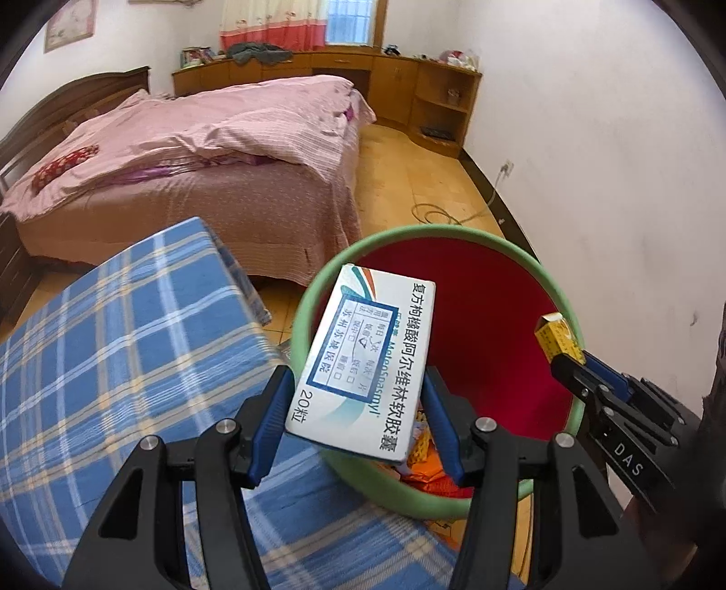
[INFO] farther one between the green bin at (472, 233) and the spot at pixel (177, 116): The spot at pixel (177, 116)
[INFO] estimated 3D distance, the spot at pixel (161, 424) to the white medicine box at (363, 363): 15.3 centimeters
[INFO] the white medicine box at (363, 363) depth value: 11.3 centimeters
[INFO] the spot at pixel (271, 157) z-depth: 59.9 centimeters
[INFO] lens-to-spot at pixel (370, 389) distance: 10.6 centimeters
